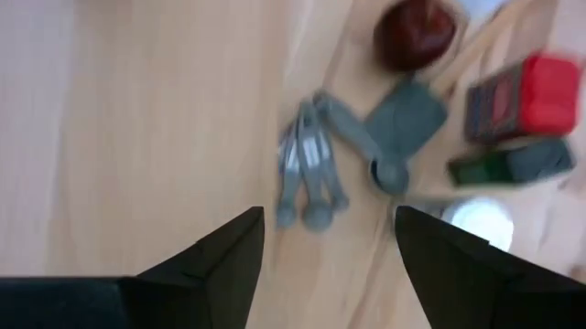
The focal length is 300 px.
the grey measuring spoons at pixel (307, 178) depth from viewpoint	31.1cm
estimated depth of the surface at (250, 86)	31.8cm
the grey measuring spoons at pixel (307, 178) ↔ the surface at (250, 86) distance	11.6cm
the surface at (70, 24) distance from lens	30.5cm
